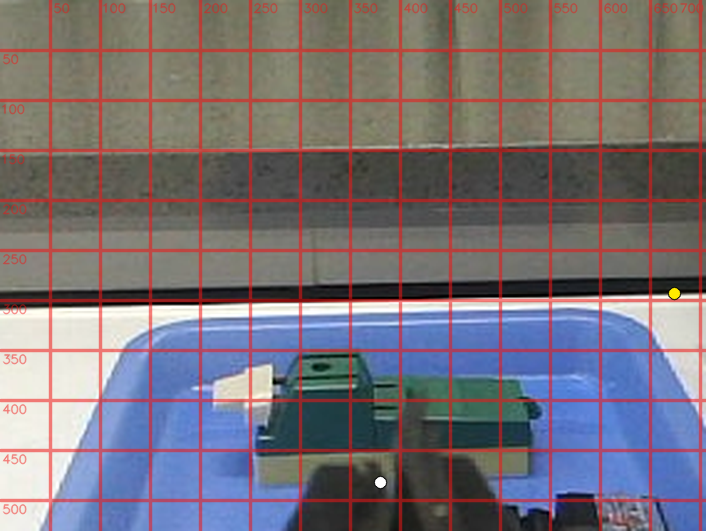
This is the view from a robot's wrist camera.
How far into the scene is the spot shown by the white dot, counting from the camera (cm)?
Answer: 11.5 cm
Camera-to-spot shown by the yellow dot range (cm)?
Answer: 71.6 cm
